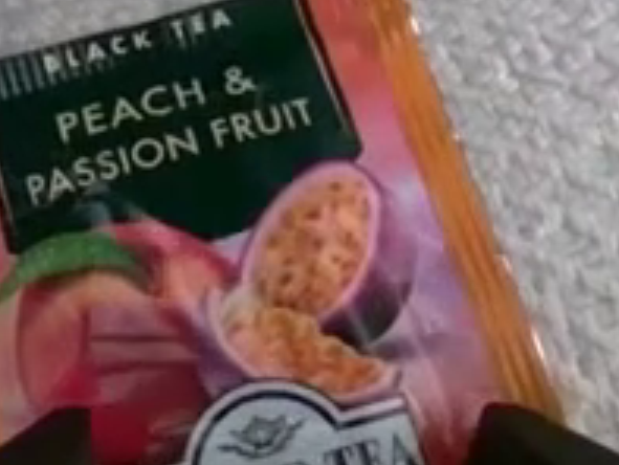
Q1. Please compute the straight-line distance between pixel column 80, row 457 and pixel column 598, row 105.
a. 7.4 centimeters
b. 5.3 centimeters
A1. a

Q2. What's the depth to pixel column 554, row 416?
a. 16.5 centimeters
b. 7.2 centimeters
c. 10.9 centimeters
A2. c

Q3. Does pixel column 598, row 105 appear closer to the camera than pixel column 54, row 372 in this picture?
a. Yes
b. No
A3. b

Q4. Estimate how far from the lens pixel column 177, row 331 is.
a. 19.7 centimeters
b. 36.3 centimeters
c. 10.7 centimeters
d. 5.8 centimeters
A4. c

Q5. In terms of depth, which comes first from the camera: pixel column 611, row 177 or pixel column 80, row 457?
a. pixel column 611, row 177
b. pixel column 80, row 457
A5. b

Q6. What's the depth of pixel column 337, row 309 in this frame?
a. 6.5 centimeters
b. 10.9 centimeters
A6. b

